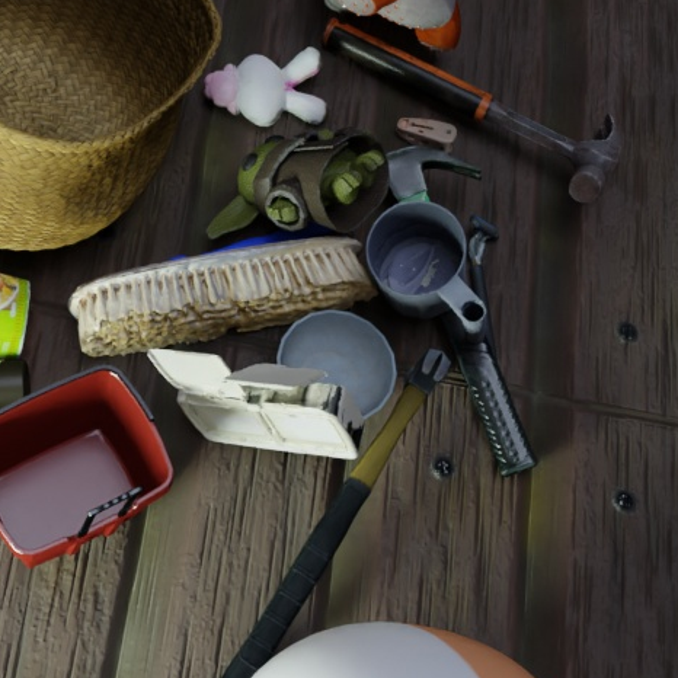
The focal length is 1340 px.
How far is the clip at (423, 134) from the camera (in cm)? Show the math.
Opposite edges: (396, 124), (456, 139)
Actual span ≈ 6.0 cm
Span in the image = √((456 − 396)² + (139 − 124)²) = 62 px
Distance from the camera = focal length × actual span / span in the image = 1340 × 6.0 / 62 = 129.7 cm
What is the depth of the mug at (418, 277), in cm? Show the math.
Opposite edges: (424, 200), (424, 318)
Actual span ≈ 10.2 cm
Span in the image = 318 − 200 = 118 px
Distance from the camera = focal length × actual span / span in the image = 1340 × 10.2 / 118 = 115.8 cm
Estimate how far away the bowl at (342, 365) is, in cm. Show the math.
Opposite edges: (292, 324), (394, 390)
Actual span ≈ 10.7 cm
Span in the image = √((394 − 292)² + (390 − 324)²) = 121 px
Distance from the camera = focal length × actual span / span in the image = 1340 × 10.7 / 121 = 118.5 cm
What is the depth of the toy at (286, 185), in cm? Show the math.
Opposite edges: (207, 236), (384, 153)
Actual span ≈ 17.6 cm
Span in the image = √((384 − 207)² + (236 − 153)²) = 195 px
Distance from the camera = focal length × actual span / span in the image = 1340 × 17.6 / 195 = 120.9 cm
